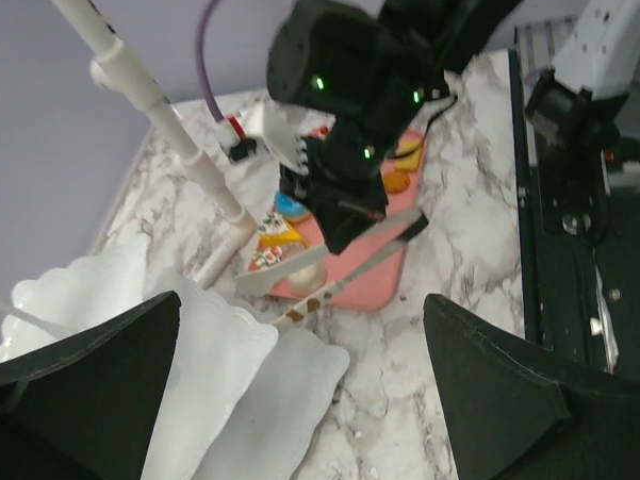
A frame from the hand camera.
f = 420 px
The scene depth at the point at (425, 119) is 67.4 cm.
By my estimate, the point at (499, 43) is 73.1 cm from the camera.
From the camera's viewpoint, the farther of the point at (9, 170) and the point at (161, 109) is the point at (9, 170).
The camera sees the point at (366, 20) at a depth of 27.7 cm.
From the lens, the point at (178, 145) is about 50.9 cm away.
Along the camera's viewing axis, the point at (376, 211) is 38.5 cm out.
The estimated distance from the point at (161, 109) to the point at (499, 43) is 59.1 cm.
